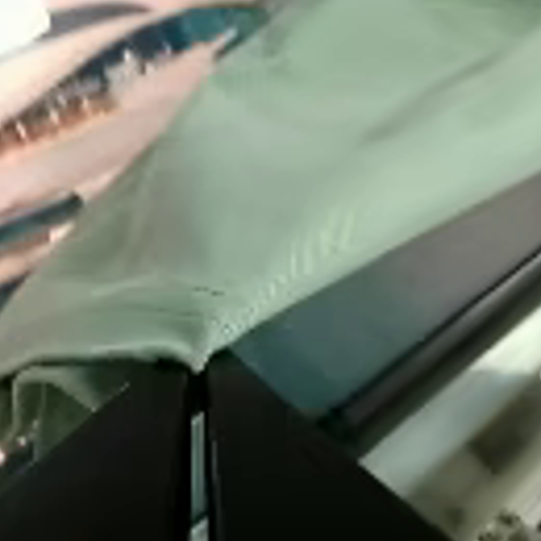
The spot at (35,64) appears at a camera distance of 52 centimeters.
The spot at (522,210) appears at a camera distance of 75 centimeters.
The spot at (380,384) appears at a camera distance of 65 centimeters.
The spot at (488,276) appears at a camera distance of 73 centimeters.
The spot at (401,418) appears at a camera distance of 65 centimeters.
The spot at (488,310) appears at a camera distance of 72 centimeters.
